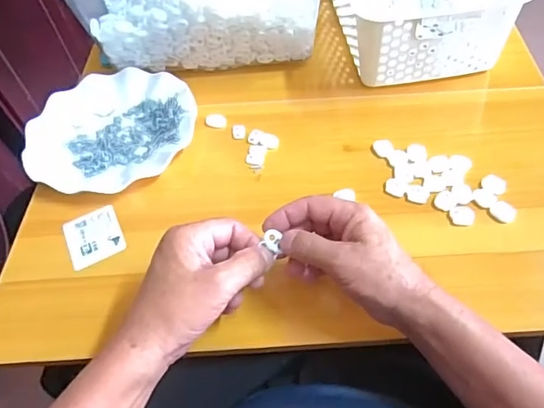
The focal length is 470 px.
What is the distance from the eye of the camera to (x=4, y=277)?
1.548ft

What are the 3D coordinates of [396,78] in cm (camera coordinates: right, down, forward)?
(15.2, -15.4, 55.0)

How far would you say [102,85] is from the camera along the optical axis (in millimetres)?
594

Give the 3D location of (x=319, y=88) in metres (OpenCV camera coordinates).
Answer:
(0.061, -0.148, 0.583)

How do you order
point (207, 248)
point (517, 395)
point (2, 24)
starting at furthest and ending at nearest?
point (2, 24) → point (207, 248) → point (517, 395)

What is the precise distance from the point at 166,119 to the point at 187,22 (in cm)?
11.6

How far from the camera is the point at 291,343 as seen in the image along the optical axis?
428mm

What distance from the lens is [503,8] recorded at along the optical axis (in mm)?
517

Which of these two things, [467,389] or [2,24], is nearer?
[467,389]

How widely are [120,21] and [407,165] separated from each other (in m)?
0.385

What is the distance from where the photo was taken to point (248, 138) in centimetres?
54.0

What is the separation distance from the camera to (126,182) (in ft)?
1.639

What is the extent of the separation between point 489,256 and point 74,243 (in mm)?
406

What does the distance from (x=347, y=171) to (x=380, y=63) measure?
0.140 meters

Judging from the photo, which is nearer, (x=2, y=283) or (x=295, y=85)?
(x=2, y=283)

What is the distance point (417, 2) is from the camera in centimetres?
65.0

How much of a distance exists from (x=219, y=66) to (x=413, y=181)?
0.962 feet

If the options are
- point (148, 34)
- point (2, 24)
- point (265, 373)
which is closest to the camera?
point (265, 373)

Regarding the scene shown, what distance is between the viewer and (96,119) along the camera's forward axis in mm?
584

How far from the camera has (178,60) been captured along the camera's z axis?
59.4 centimetres

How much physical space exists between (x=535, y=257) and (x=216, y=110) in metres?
0.384

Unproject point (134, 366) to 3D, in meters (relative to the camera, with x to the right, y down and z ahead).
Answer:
(-0.090, 0.107, 0.332)

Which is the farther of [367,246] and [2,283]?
[2,283]
